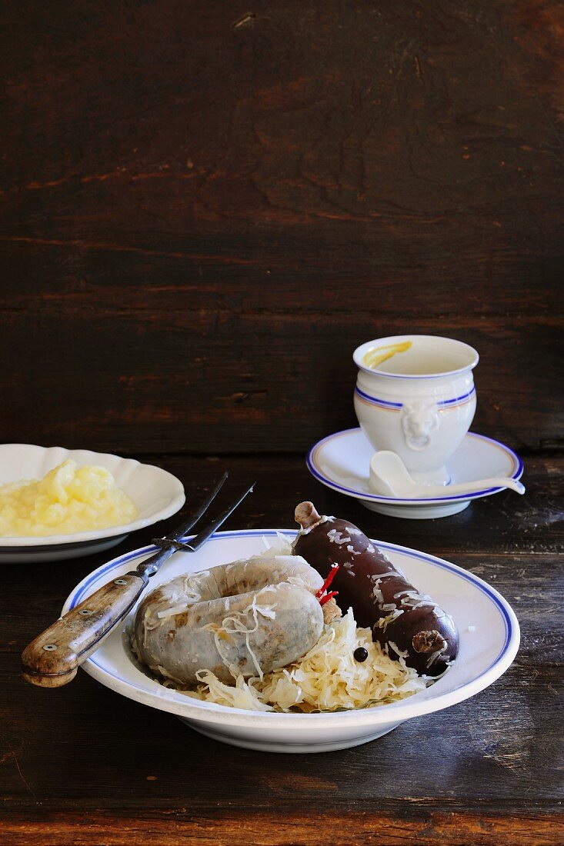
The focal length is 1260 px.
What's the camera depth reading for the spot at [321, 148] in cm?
94.4 centimetres.
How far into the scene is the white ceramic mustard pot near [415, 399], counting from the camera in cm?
83.7 centimetres.
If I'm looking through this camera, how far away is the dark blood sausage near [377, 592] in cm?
63.3 centimetres.
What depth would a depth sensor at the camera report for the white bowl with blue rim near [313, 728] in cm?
54.9 centimetres.
